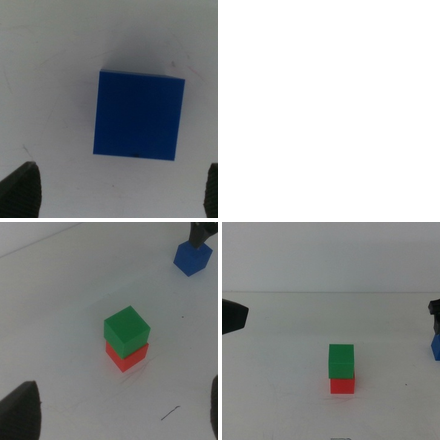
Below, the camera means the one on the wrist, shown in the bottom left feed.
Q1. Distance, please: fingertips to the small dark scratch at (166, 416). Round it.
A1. Looks like 14in.

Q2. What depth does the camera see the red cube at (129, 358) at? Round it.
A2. Roughly 18in.

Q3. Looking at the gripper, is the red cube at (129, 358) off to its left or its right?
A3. My answer: right.

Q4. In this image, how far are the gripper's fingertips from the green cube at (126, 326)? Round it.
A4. 11in, roughly.

